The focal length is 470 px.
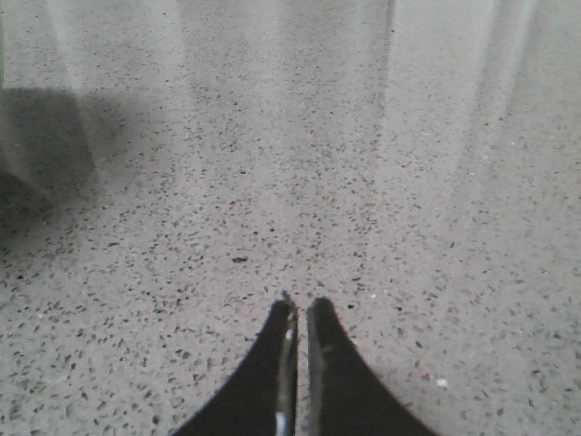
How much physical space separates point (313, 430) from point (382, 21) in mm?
443

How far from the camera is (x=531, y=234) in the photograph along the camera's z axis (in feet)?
0.66

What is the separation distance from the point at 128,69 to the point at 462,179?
0.26m

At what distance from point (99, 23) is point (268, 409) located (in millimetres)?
466

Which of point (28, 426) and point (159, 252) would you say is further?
point (159, 252)

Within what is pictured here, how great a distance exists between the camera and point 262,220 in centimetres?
21.1

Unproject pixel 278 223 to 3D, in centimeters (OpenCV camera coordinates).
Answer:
(-0.6, 0.2, 20.9)

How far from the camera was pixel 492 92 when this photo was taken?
0.32m

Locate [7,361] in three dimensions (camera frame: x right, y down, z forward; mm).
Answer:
(-91, 46, 154)

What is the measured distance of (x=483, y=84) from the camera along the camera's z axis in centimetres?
32.6

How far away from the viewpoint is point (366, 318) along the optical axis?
166mm

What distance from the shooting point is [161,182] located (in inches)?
9.27

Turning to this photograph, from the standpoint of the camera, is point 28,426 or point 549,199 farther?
point 549,199

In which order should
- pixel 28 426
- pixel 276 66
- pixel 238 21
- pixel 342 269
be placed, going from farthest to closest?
pixel 238 21
pixel 276 66
pixel 342 269
pixel 28 426

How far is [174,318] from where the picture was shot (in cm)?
16.7

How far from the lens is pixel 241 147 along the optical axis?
26.2cm

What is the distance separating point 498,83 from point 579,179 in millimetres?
122

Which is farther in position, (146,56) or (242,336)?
(146,56)

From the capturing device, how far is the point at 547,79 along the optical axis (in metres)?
0.33

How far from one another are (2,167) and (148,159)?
0.241 feet

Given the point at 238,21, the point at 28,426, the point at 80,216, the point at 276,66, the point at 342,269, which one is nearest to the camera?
the point at 28,426

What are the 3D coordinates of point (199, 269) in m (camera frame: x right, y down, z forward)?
(-0.036, 0.020, 0.186)

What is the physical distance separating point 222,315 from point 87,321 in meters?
0.05
